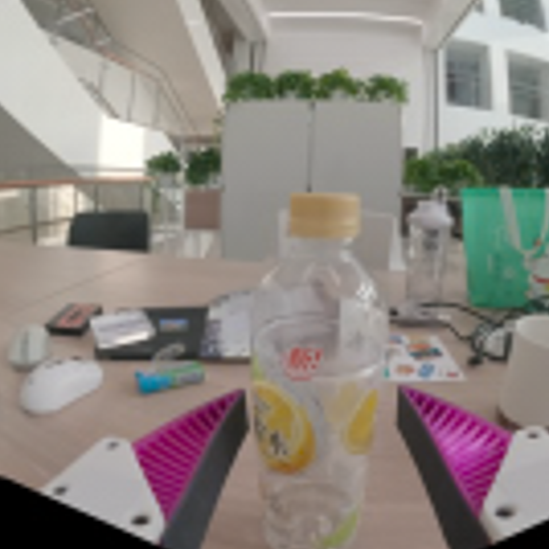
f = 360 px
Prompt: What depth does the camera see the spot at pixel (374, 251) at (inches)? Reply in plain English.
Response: The range from the camera to the spot at pixel (374, 251) is 43.6 in.

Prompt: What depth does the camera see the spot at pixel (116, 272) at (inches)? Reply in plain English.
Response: The range from the camera to the spot at pixel (116, 272) is 36.9 in.

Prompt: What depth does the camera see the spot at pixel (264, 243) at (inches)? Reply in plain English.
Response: The range from the camera to the spot at pixel (264, 243) is 126.6 in.

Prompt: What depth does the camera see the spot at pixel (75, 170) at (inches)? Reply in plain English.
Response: The range from the camera to the spot at pixel (75, 170) is 145.9 in.

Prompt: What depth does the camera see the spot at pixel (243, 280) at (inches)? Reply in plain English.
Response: The range from the camera to the spot at pixel (243, 280) is 34.6 in.

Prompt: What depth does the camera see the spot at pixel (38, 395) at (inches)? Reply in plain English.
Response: The range from the camera to the spot at pixel (38, 395) is 12.2 in.

